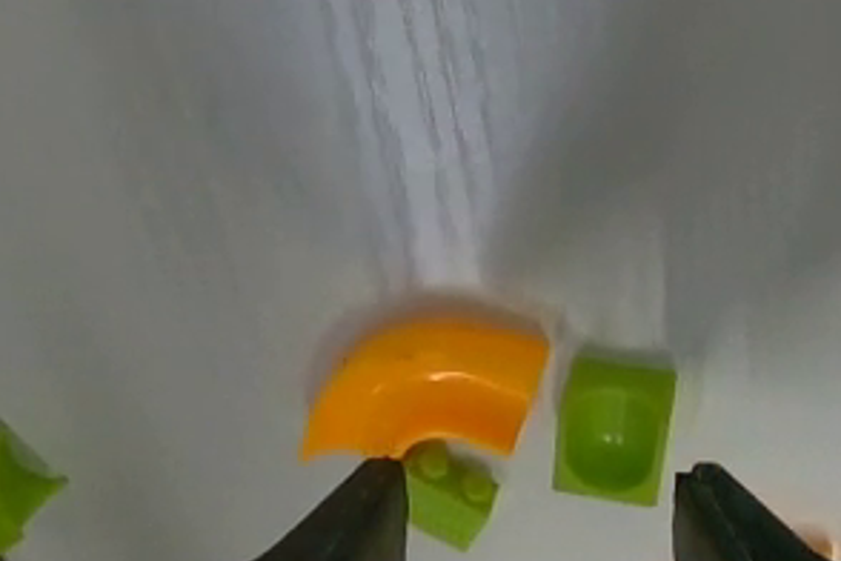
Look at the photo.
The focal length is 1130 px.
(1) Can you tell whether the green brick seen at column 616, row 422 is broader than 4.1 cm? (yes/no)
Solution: No
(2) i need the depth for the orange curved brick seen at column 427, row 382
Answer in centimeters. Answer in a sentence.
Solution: The distance from the camera to the orange curved brick seen at column 427, row 382 is 16.8 cm.
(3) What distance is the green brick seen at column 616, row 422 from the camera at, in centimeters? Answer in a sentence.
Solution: From where the picture was taken, the green brick seen at column 616, row 422 is about 16.4 cm away.
